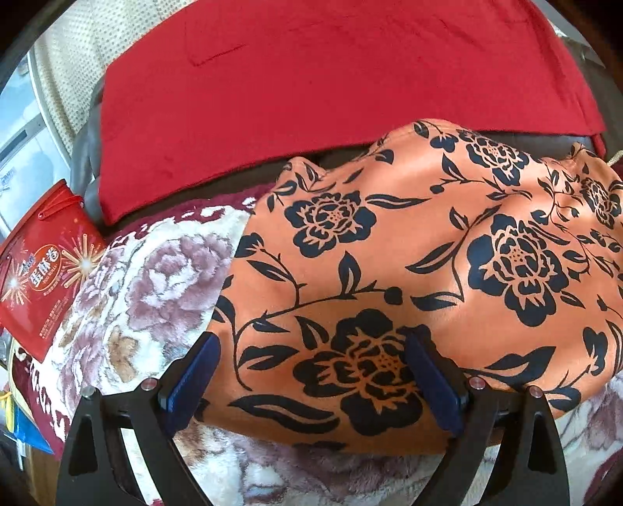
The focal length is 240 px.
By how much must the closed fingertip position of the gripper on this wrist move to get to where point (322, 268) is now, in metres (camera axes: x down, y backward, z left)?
(-0.034, -0.027, -0.008)

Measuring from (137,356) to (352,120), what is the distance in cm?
37.8

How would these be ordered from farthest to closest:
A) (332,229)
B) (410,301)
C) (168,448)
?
(332,229) → (410,301) → (168,448)

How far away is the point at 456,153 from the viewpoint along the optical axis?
0.160 metres

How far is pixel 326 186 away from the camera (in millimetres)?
222

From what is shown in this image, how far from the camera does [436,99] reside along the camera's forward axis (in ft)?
0.807

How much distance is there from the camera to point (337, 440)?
80mm

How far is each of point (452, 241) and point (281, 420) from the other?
129mm

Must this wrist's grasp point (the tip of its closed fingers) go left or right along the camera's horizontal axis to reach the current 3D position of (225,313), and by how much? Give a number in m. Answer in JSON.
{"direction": "left", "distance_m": 0.050}

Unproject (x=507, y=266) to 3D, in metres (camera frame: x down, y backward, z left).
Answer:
(-0.001, -0.097, -0.107)

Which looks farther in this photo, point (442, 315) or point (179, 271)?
point (179, 271)

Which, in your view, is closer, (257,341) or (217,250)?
(257,341)

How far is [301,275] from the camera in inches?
6.19

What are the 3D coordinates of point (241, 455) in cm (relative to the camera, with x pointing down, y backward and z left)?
(12.2, -11.5, 4.5)

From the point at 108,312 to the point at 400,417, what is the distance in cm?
30.4

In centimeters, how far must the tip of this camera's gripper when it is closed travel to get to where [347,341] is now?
2.3

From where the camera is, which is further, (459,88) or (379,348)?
(459,88)

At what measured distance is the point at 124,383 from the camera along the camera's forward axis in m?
0.145

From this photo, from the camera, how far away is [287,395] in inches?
3.80

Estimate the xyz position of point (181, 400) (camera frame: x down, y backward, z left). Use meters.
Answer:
(0.049, -0.068, 0.047)

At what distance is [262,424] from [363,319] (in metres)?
0.075

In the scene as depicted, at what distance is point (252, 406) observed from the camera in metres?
0.096

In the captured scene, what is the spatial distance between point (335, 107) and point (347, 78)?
0.054 metres

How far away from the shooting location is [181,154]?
33.3cm

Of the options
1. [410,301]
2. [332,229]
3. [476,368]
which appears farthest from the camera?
[332,229]

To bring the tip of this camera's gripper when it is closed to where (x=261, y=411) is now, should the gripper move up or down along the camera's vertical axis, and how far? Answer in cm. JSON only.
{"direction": "down", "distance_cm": 3.1}

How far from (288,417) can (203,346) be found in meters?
0.050
